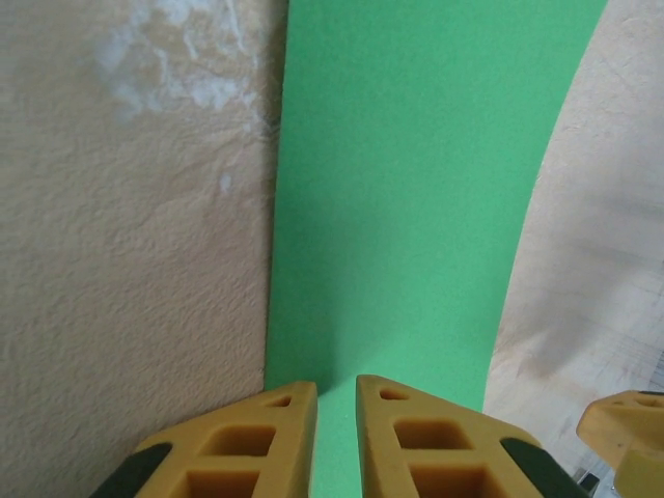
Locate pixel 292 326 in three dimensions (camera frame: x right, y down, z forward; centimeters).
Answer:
(-0.7, 1.6, 8.2)

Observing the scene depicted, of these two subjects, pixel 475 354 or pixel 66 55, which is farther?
pixel 475 354

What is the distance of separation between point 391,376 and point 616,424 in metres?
0.12

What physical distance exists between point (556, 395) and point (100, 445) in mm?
248

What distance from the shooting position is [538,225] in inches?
5.63

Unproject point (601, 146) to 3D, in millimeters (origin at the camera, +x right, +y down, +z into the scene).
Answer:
(107, -39, 156)

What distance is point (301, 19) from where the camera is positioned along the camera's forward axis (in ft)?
0.20

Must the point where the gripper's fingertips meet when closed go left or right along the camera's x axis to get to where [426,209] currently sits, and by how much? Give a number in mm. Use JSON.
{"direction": "right", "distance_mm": 24}

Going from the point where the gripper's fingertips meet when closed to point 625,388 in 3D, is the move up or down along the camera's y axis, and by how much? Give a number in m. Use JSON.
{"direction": "down", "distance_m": 0.104}

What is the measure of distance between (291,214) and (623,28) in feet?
0.46

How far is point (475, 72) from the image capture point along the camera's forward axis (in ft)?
0.31

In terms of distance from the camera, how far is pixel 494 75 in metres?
0.10

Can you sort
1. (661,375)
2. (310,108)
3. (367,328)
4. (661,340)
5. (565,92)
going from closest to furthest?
(310,108) → (367,328) → (565,92) → (661,340) → (661,375)

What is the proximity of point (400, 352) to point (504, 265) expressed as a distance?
5.2 cm

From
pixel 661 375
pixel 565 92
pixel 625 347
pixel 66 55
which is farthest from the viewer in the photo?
pixel 661 375

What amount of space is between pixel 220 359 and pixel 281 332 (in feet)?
0.04

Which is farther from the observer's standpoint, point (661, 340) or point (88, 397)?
point (661, 340)

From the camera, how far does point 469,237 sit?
0.12m

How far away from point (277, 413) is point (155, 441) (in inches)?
0.81

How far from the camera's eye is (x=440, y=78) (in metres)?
0.09

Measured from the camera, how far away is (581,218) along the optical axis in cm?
16.8

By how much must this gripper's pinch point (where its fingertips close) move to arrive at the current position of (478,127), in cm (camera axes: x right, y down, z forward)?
(3.8, -6.5, 0.9)

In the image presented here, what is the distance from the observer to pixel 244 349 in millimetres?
76

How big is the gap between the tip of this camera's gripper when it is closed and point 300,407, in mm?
19

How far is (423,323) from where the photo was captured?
0.12 metres

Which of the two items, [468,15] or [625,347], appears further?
[625,347]

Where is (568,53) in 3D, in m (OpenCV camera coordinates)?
(0.071, -0.057, 0.118)
